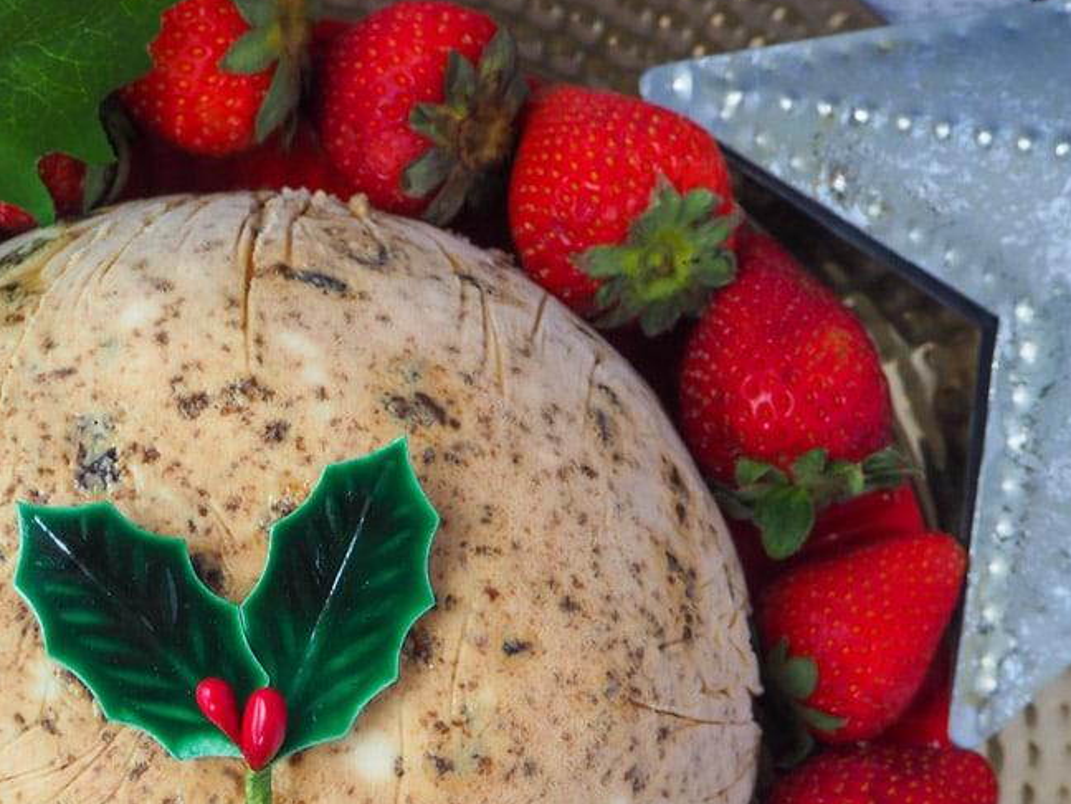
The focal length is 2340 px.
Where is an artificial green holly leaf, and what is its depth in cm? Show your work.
Location: (341, 594)
Opposite edges: (290, 753), (397, 439)
Span in pixels = √((397 − 290)² + (753 − 439)²) = 332 px
Real span ≈ 4.7 cm
Depth = focal length × real span / span in pixels = 2340 × 4.7 / 332 = 33.1 cm
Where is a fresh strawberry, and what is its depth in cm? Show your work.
Location: (782, 392)
Opposite edges: (746, 227), (805, 531)
Span in pixels = √((805 − 746)² + (531 − 227)²) = 310 px
Real span ≈ 5.2 cm
Depth = focal length × real span / span in pixels = 2340 × 5.2 / 310 = 39.3 cm
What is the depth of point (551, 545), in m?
0.351
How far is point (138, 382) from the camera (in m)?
0.351
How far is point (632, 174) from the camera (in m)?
0.383
